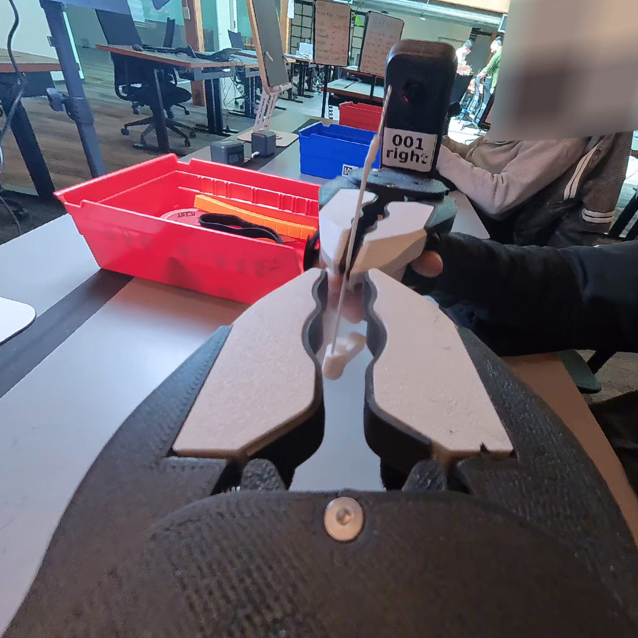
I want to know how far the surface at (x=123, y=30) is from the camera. 2829 mm
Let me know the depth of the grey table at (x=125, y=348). 357 mm
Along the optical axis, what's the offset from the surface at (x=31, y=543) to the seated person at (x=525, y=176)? 594 mm
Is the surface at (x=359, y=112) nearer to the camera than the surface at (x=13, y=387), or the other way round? the surface at (x=13, y=387)
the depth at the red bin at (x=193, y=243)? 373 mm
